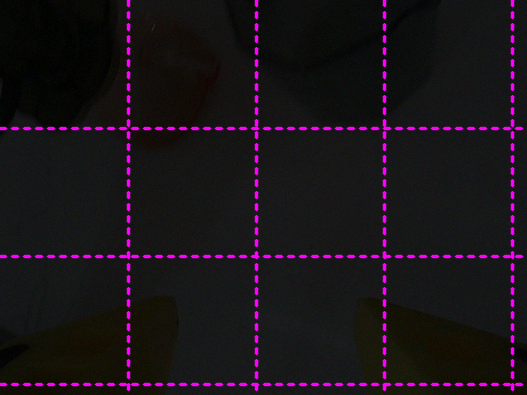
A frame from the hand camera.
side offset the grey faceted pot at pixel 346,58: 2 inches to the right
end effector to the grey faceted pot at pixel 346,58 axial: 6 inches
